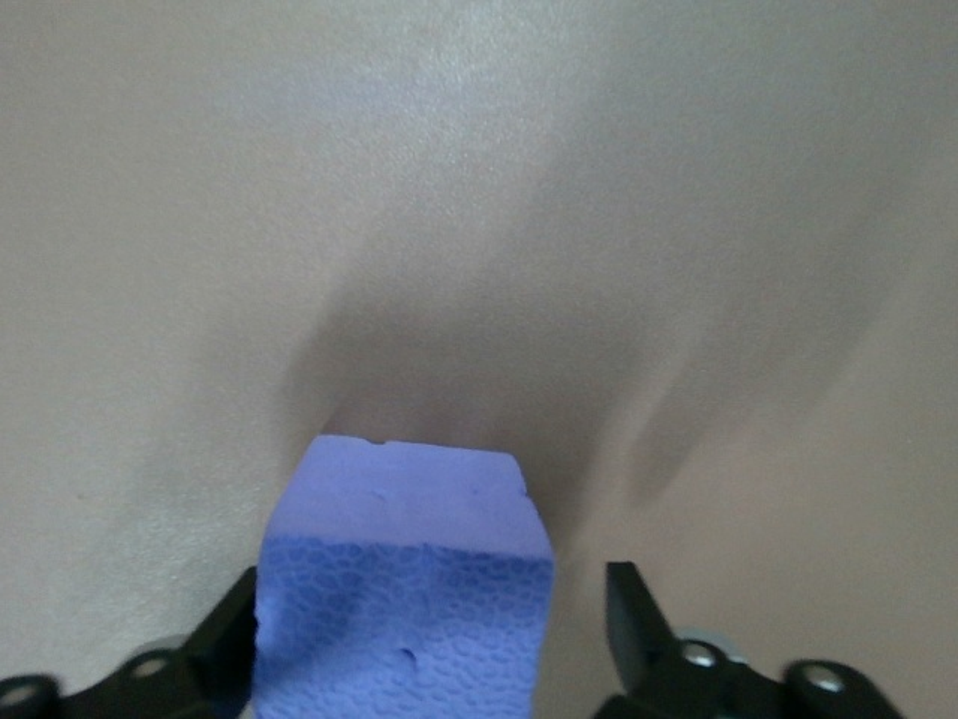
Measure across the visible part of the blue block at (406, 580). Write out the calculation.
Actual span ~ 5.7 cm
Opposite edges: (258, 576), (552, 585)
Span in pixels = sqrt((552 - 258)**2 + (585 - 576)**2) = 294 px
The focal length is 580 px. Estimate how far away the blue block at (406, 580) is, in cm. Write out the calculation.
Depth = focal length * actual span / span in pixels = 580 * 5.7 / 294 = 11.2 cm
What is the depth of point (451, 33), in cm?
14.7
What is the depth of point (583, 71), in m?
0.152
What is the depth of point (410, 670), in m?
0.114
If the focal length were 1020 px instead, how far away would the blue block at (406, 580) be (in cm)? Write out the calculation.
Depth = focal length * actual span / span in pixels = 1020 * 5.7 / 294 = 19.8 cm
